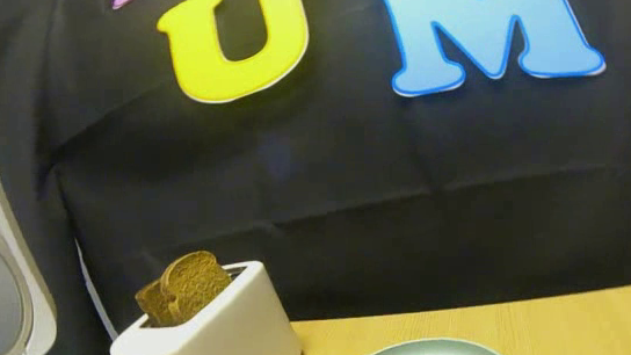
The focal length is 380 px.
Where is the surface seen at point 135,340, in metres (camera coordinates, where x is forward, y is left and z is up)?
(0.295, 0.178, -0.159)

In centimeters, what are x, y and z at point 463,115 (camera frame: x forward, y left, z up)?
(49.9, -20.2, 10.9)

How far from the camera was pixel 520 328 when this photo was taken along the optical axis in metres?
0.36

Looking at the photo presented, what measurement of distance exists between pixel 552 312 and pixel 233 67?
24.93 inches

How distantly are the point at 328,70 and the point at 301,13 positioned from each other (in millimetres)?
128

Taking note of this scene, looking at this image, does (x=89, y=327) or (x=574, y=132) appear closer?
(x=574, y=132)

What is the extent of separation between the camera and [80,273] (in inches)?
29.83

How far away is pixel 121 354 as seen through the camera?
0.918 feet

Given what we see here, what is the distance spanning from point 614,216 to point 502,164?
196 millimetres

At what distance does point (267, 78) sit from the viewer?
0.59 m

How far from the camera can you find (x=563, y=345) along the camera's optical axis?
0.30m

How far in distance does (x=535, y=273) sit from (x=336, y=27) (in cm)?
52.6

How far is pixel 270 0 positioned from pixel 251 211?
1.369 feet

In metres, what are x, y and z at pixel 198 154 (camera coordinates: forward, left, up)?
(0.650, 0.207, 0.054)

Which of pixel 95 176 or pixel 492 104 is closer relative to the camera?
pixel 492 104

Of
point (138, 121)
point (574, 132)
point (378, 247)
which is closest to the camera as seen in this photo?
point (574, 132)

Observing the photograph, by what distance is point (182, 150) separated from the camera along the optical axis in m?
0.66

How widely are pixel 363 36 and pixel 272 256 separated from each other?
43.3 centimetres

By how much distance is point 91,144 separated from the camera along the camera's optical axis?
748mm

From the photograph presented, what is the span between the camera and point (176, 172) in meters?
0.67

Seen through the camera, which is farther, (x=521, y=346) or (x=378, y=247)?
(x=378, y=247)

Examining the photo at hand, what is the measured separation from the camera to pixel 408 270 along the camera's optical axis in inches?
21.50

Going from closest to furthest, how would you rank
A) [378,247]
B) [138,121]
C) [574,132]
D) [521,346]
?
[521,346] < [574,132] < [378,247] < [138,121]
